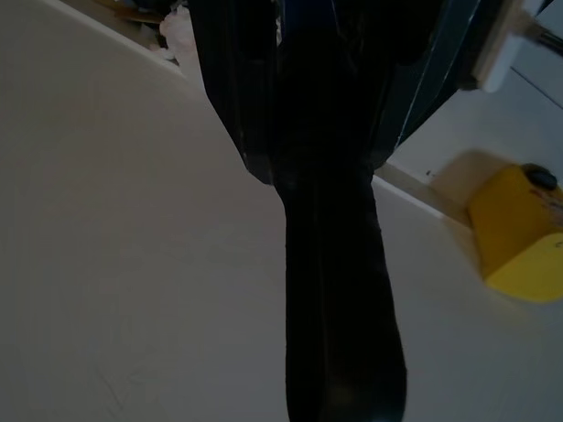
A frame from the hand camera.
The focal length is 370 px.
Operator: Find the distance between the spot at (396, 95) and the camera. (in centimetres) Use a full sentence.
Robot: The estimated depth of the spot at (396, 95) from the camera is 7.0 cm.
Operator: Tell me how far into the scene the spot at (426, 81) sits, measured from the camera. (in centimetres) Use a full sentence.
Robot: The depth of the spot at (426, 81) is 6.7 cm.
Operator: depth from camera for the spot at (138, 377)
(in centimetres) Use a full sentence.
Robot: In camera coordinates, the spot at (138, 377) has a depth of 37.5 cm.
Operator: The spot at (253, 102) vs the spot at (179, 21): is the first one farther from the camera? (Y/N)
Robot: N.
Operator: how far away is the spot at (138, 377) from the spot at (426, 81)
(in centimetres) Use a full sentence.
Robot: Between the spot at (426, 81) and the spot at (138, 377), the distance is 40.1 cm.
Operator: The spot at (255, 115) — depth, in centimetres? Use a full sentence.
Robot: Measured from the camera, the spot at (255, 115) is 7.3 cm away.
